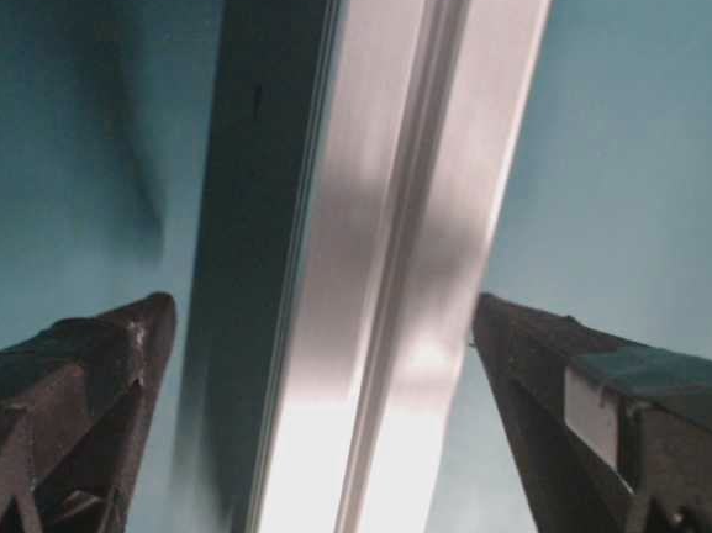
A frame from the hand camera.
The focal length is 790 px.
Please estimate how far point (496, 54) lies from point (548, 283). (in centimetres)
~8.6 cm.
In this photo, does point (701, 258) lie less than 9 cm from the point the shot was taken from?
No.
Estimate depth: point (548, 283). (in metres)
~0.192 m.
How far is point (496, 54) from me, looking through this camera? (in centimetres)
~11.8 cm.
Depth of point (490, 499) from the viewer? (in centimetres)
~20.8 cm.
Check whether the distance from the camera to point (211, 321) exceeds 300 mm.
No.
